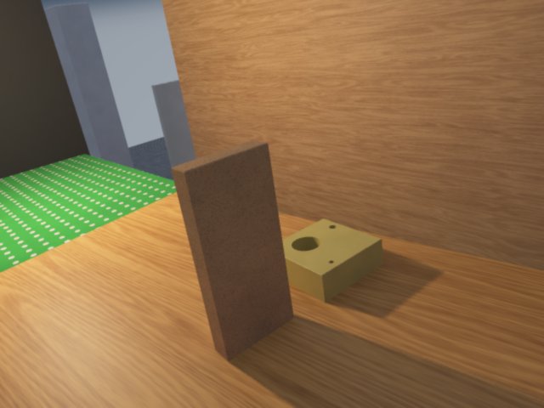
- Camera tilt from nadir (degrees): 67
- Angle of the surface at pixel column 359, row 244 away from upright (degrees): 90
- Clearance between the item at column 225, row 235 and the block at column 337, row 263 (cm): 3.3
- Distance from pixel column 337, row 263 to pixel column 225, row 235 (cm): 12.8
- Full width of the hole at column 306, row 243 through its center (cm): 3.0
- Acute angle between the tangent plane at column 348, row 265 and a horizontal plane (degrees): 89
